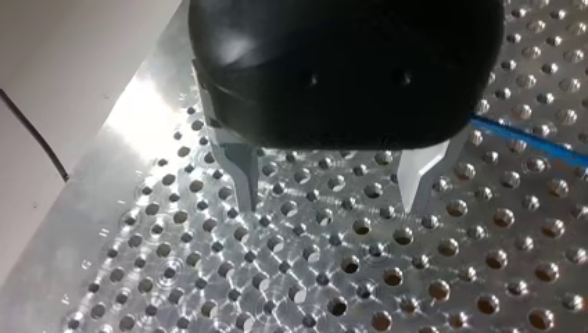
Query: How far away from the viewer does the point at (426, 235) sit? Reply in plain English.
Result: Somewhere near 7.8 inches.
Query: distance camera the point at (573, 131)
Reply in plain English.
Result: Around 8.0 inches.
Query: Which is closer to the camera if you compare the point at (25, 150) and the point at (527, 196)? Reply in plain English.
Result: The point at (527, 196) is nearer the lens.
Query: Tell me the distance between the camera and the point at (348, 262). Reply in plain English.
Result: About 8.0 inches.
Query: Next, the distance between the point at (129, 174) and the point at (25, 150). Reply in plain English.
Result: Just about 43.8 inches.
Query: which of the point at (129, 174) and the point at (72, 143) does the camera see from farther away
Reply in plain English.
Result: The point at (72, 143).
